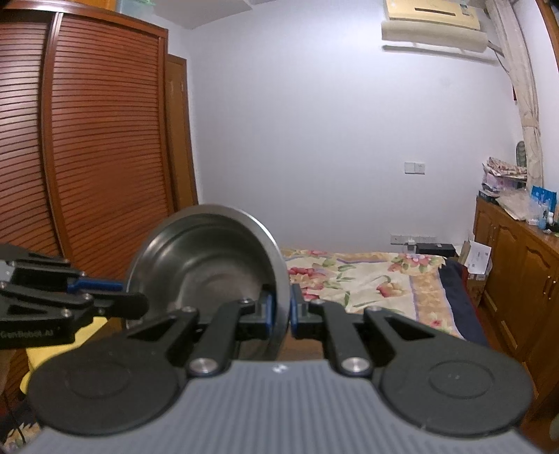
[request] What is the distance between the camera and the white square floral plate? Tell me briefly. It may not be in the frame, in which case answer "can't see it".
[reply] can't see it
[request] Find a slatted wooden wardrobe and give the pixel. It may not be in the frame, in which case answer "can't see it".
[reply] (87,139)
